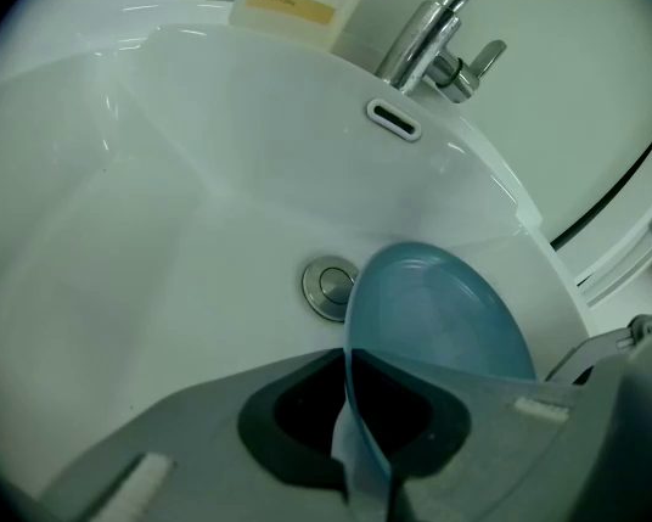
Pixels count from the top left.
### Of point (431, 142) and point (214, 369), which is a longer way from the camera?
Point (431, 142).

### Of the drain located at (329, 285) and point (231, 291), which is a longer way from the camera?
The drain located at (329, 285).

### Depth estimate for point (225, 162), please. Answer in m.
0.137 metres.

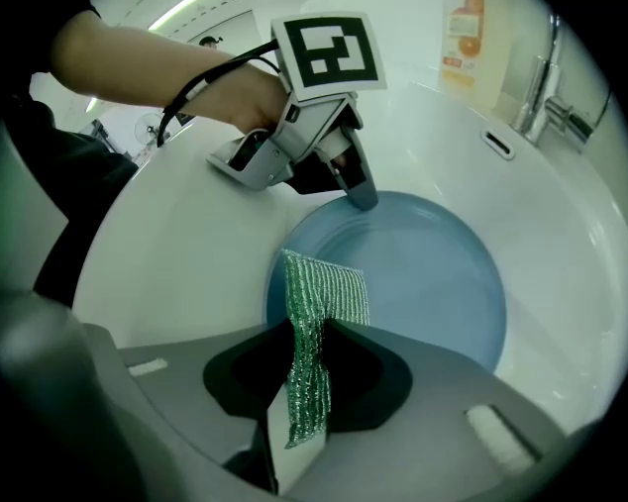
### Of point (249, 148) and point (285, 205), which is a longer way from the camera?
Point (285, 205).

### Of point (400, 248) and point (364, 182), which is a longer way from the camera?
Point (400, 248).

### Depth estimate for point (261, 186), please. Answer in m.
0.131 metres.

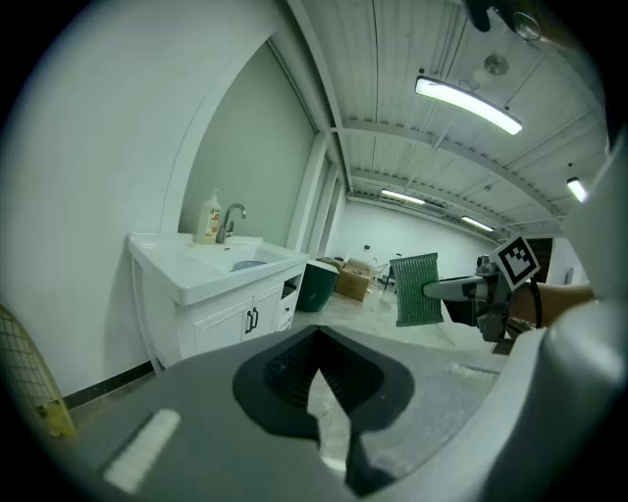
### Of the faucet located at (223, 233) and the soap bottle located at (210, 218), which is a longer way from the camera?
The faucet.

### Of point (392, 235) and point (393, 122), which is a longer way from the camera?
Point (392, 235).

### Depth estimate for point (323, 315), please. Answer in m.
1.758 metres.

